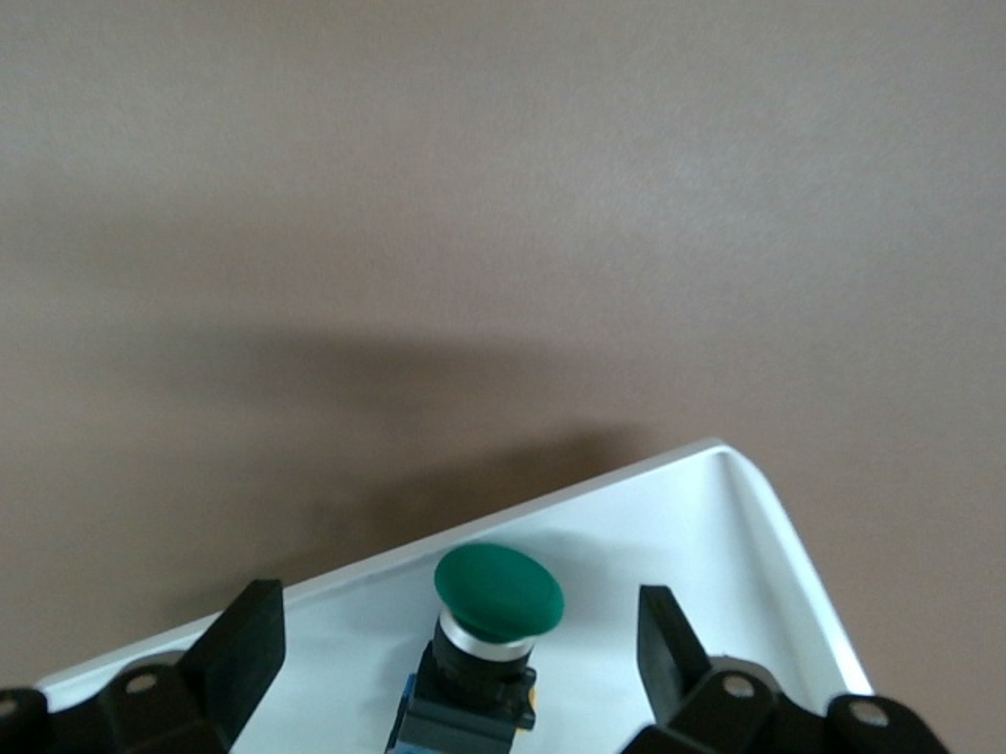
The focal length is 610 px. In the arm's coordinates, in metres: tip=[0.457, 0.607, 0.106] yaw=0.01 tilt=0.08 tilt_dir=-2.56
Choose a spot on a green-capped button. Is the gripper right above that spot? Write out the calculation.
Green-capped button: pixel (499, 594)
Where the gripper would land: (474, 565)
Gap right in the image ≈ 0.007 m
Gap up in the image ≈ -0.007 m
Image right, in the arm's axes = (cos(yaw), sin(yaw)) = (cos(0.01), sin(0.01)) = (1.000, 0.010)
Image up, in the arm's axes = (-sin(yaw), cos(yaw)) = (-0.010, 1.000)
Move = gap right · image right + gap up · image up = 0.007 · (1.000, 0.010) + (-0.007) · (-0.010, 1.000) = (0.007, -0.007) m
Target = tip + move = (0.457, 0.607) + (0.007, -0.007) = (0.464, 0.600) m
Distance to move = √(0.007² + (-0.007)²) = 0.010 m
Lined up (within 0.02 m)? 0.010 < 0.02, so yes
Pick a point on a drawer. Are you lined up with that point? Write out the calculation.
Drawer: pixel (737, 542)
Where the gripper would land: (474, 565)
Gap right in the image ≈ 0.083 m
Gap up in the image ≈ 0.002 m
Image right, in the arm's axes = (cos(yaw), sin(yaw)) = (cos(0.01), sin(0.01)) = (1.000, 0.010)
Image up, in the arm's axes = (-sin(yaw), cos(yaw)) = (-0.010, 1.000)
Move = gap right · image right + gap up · image up = 0.083 · (1.000, 0.010) + 0.002 · (-0.010, 1.000) = (0.083, 0.003) m
Target = tip + move = (0.457, 0.607) + (0.083, 0.003) = (0.540, 0.610) m
Distance to move = √(0.083² + 0.003²) = 0.083 m
Lined up (within 0.02 m)? 0.083 ≥ 0.02, so no
